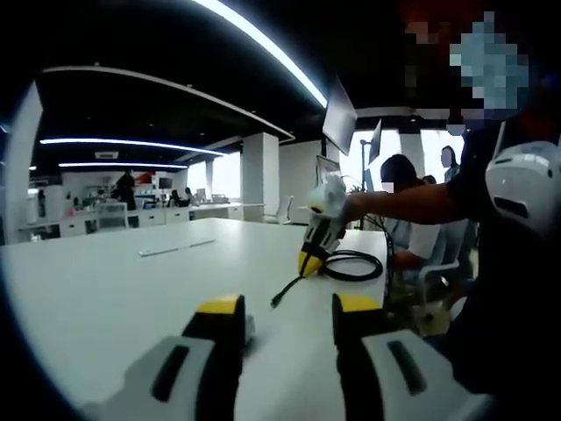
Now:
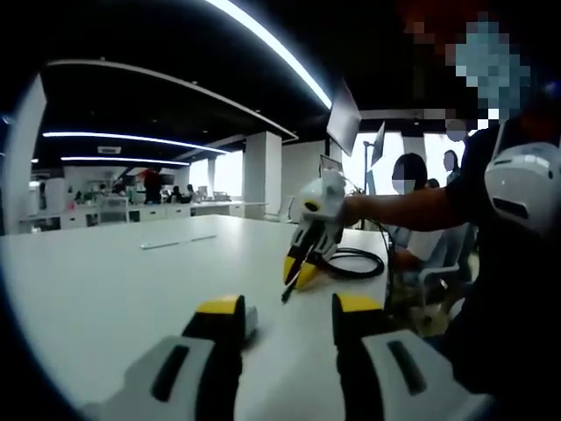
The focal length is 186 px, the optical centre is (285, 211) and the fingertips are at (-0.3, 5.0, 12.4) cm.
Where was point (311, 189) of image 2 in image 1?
[315, 193]
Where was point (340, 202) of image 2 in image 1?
[341, 204]
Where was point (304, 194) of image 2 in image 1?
[309, 198]
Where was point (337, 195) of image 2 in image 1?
[337, 199]
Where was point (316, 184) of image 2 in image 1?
[319, 189]
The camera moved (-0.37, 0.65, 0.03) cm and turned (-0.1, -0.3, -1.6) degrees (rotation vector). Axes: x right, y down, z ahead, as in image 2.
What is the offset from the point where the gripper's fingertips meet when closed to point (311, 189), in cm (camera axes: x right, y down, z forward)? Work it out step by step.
Match in image 1: (315, 193)
Lens distortion: small
With the camera's turn undone = (315, 193) rotated by (0.1, 0.3, 1.6) degrees = (317, 194)
Shift in x = 317 - 311 = 6 px, too small to triangulate
Estimated depth: about 30.2 cm
Right of the camera = (x - centre x) * depth / focal length = (311 - 285) * 30.2 / 186 = 4.2 cm
Down from the camera = (y - centre y) * depth / focal length = (189 - 211) * 30.2 / 186 = -3.6 cm
From the fingertips = (right, down, depth) - fingertips = (4.2, -3.6, 30.2) - (-0.3, 5.0, 12.4) = (4.5, -8.6, 17.8) cm
Would closing now pinch that exact spot? no
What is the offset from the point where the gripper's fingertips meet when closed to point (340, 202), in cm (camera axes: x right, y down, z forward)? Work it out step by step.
Match in image 1: (341, 204)
Lens distortion: small
With the camera's turn undone = (341, 204) rotated by (0.1, 0.3, 1.6) degrees = (342, 205)
Shift in y = 205 - 202 = 3 px, too small to triangulate
Estimated depth: about 29.6 cm
Right of the camera: about 9.1 cm
Down from the camera: about -1.5 cm
From the fingertips = (right, down, depth) - fingertips = (9.1, -1.5, 29.6) - (-0.3, 5.0, 12.4) = (9.4, -6.5, 17.2) cm
Would closing now pinch that exact spot? no
